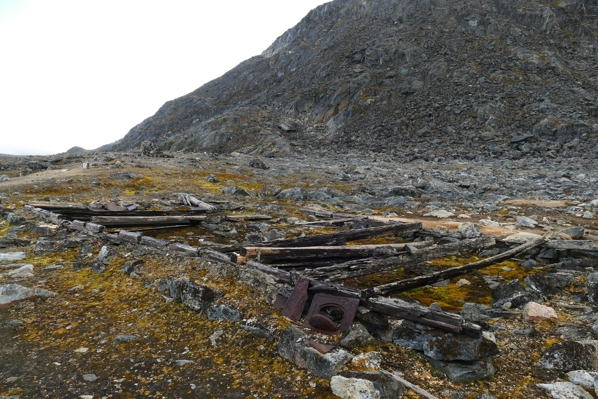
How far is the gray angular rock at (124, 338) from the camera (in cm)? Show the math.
Endpoints: (112, 340), (136, 337)
True size ≈ 27.1 cm
Size in pixels = √((136 − 112)² + (340 − 337)²) = 24 px
Focal length ≈ 300 px
Distance = focal length × true size / size in pixels = 300 × 27.1 / 24 = 338.8 cm
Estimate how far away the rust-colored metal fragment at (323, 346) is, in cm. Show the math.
Endpoints: (309, 340), (334, 347)
True size ≈ 25.3 cm
Size in pixels = √((334 − 309)² + (347 − 340)²) = 26 px
Distance = focal length × true size / size in pixels = 300 × 25.3 / 26 = 291.9 cm
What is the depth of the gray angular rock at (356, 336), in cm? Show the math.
Endpoints: (340, 338), (373, 338)
True size ≈ 32.6 cm
Size in pixels = 373 − 340 = 33 px
Distance = focal length × true size / size in pixels = 300 × 32.6 / 33 = 296.4 cm
